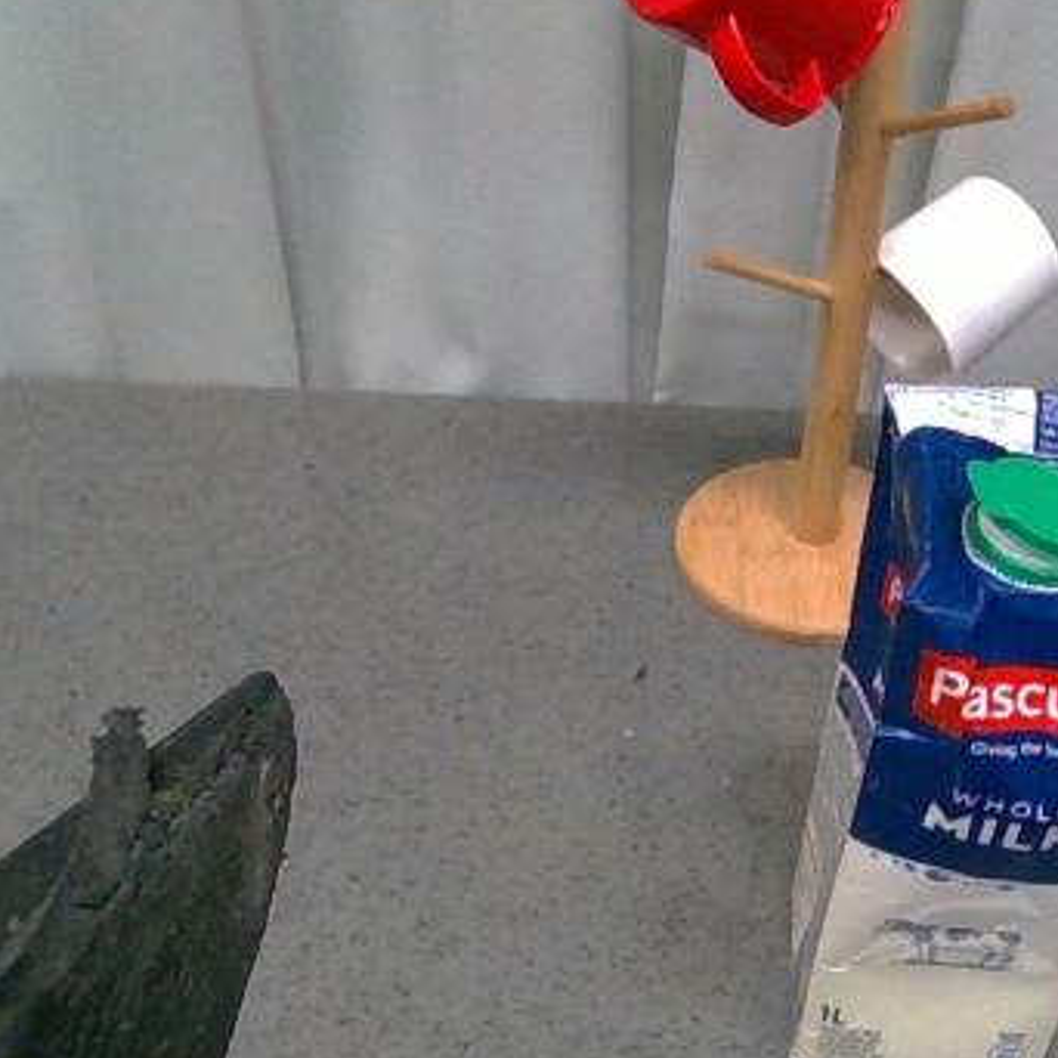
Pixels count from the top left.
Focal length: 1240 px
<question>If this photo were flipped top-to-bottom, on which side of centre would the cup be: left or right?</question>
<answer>Right.</answer>
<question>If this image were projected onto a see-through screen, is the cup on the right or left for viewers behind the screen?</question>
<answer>Left.</answer>
